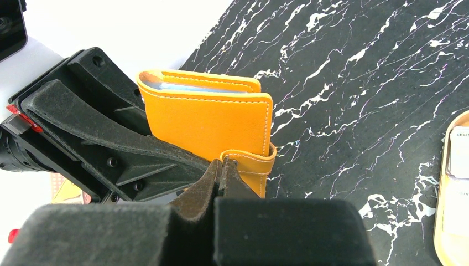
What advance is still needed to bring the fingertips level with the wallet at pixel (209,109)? About 1.0 cm, forward only.
